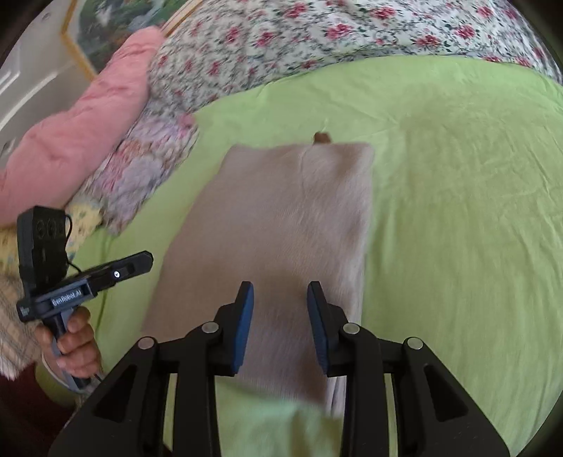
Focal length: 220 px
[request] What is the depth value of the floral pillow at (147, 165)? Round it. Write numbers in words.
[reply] Fifty-five centimetres
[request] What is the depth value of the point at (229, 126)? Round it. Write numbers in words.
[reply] Fifty-one centimetres
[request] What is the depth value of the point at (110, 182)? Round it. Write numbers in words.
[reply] Forty-nine centimetres
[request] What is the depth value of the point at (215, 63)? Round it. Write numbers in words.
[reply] Forty-four centimetres
